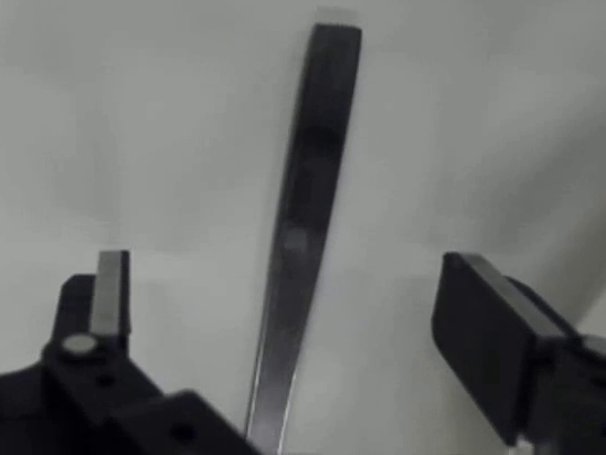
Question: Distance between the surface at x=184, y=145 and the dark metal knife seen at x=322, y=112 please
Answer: 3.1 cm.

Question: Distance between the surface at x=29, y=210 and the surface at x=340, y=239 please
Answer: 7.2 cm.

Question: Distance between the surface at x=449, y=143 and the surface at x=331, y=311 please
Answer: 4.8 cm.

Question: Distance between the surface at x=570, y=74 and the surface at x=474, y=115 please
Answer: 2.1 cm.

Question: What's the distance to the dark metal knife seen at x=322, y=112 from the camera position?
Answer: 16.7 cm.

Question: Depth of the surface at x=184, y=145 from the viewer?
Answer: 16.6 cm.

